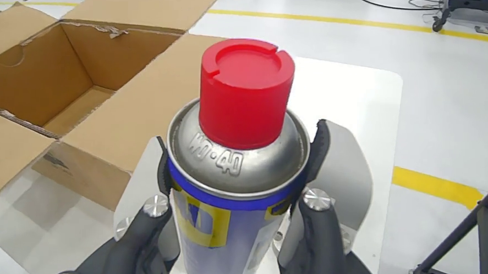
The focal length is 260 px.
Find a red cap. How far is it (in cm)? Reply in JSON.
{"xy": [247, 77], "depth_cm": 8.2}
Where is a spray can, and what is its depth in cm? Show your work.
Pixel: (237, 149)
Opposite edges: (171, 174), (307, 158)
Size in the image = sqrt((307 - 171)^2 + (174 - 158)^2) = 137 px
Actual size ≈ 5.3 cm
Distance from the camera = focal length * actual size / size in the image = 260 * 5.3 / 137 = 10.1 cm
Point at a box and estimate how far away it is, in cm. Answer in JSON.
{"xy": [29, 83], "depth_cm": 47.9}
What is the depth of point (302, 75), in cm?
54.4
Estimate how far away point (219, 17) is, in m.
2.458
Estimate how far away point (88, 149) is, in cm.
24.0
